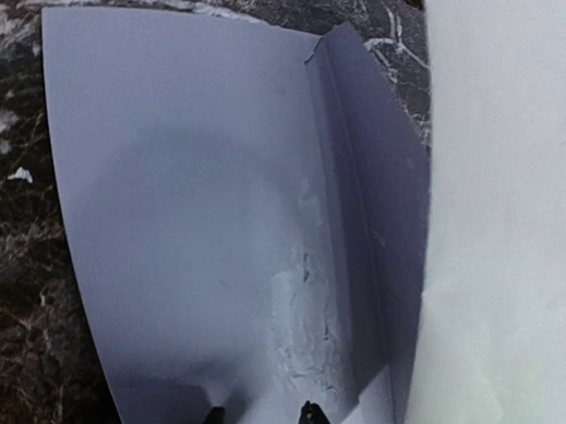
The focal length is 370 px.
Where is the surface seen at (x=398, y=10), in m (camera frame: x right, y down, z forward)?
(0.074, -0.126, 0.204)

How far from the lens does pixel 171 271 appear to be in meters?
0.10

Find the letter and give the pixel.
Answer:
[518, 232]

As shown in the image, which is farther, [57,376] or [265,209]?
[265,209]

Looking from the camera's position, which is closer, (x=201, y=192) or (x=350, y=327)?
(x=201, y=192)

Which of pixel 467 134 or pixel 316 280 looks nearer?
pixel 467 134

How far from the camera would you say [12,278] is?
6.9cm

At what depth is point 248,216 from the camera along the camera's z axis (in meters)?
0.11

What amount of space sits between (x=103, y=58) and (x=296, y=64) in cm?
7.3

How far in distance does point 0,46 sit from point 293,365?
13.0 cm

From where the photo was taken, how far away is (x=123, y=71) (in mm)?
92

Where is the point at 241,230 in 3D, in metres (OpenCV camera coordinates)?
(-0.012, 0.006, 0.111)

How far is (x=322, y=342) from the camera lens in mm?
127

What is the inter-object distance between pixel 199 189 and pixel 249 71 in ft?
0.15

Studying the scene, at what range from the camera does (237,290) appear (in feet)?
0.35

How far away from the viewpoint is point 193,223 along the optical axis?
10.1 centimetres

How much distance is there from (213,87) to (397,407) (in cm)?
15.5

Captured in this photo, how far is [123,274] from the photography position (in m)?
0.09
